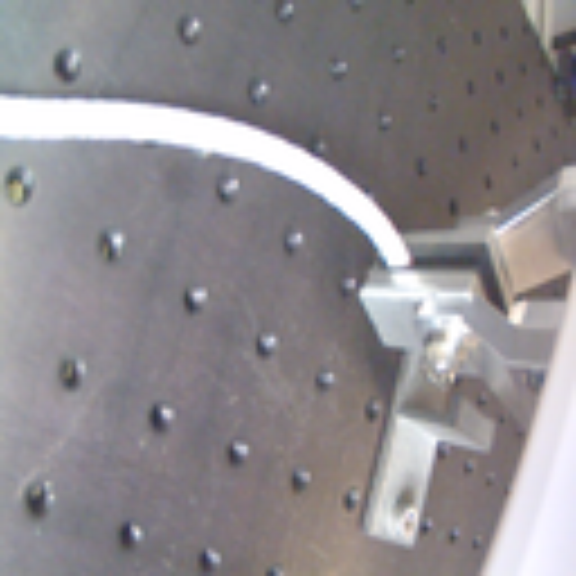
Who's closer to the camera, the spot at (321, 114) or the spot at (96, 366)? Answer in a sentence.
Answer:
The spot at (96, 366) is closer to the camera.
What is the true 3D distance from the spot at (276, 74) to the spot at (164, 344)? Tell me briefly.
Answer:
71mm
How far away does the spot at (164, 344) sit from the point where this was shot? Tell me briefly.
Answer:
Approximately 122mm.
which one is more distant the spot at (213, 294) or the spot at (362, 497)
Answer in a sentence.
Answer:
The spot at (362, 497) is more distant.
I want to know how far the spot at (56, 362) is from the camera. Tell me briefly.
Answer:
105mm from the camera.
Tell me the distance from the viewpoint to the spot at (276, 74). Answer in a sentence.
Answer:
I'd estimate 143mm.
